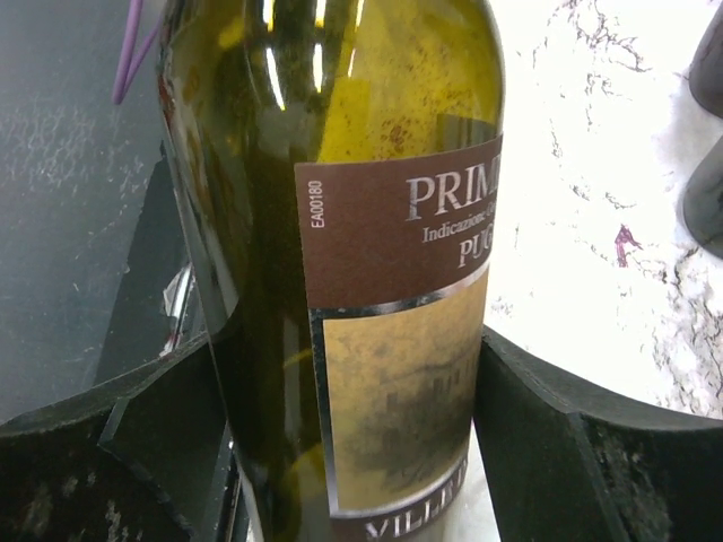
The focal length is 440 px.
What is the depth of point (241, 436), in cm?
11.0
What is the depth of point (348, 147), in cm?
7.4
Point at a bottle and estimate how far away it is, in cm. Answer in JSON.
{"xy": [334, 124], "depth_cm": 7.3}
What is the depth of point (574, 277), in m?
0.26
